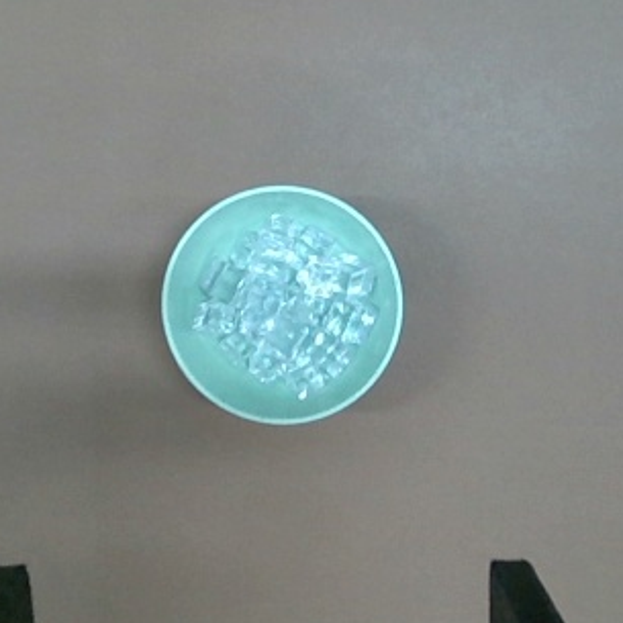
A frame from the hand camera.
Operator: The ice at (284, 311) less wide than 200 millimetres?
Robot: yep
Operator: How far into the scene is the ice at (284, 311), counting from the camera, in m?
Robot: 0.470
